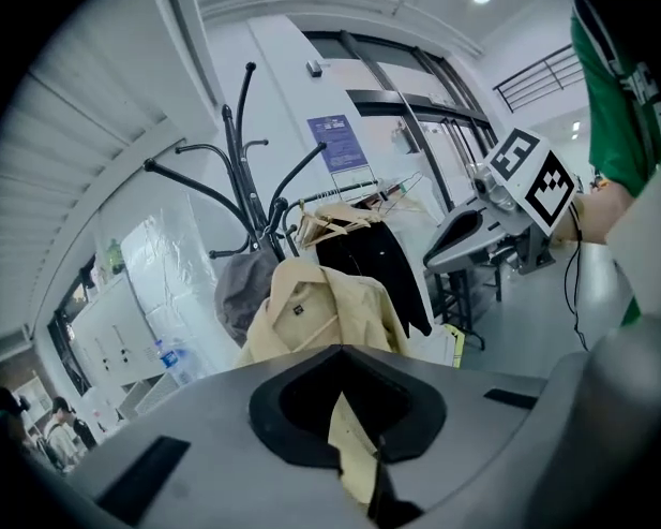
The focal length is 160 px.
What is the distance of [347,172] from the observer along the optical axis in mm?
987

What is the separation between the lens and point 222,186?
2.751 feet

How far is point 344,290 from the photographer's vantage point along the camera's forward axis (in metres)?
0.324

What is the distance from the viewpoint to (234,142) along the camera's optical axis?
0.953 feet

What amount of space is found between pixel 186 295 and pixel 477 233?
745mm

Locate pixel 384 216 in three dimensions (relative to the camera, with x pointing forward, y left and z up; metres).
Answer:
(0.927, -0.322, 0.293)

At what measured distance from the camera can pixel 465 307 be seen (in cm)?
113.3

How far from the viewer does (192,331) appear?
46.5 cm

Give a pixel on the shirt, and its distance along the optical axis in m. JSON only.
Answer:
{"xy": [313, 309], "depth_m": 0.313}

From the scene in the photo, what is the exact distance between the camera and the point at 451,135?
1.600m

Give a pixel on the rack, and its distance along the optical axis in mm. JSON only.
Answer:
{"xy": [245, 176], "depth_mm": 308}

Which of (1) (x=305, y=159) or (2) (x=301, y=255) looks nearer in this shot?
(1) (x=305, y=159)

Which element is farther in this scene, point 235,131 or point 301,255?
point 301,255

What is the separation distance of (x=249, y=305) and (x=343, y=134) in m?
1.237

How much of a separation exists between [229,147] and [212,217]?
40.5 cm

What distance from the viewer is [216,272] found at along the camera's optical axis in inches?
19.14

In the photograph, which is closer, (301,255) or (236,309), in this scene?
(236,309)

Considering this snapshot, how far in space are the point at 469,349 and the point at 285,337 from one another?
1.628 metres

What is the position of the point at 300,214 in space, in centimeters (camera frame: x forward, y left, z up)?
(78.7, 15.1, 25.3)
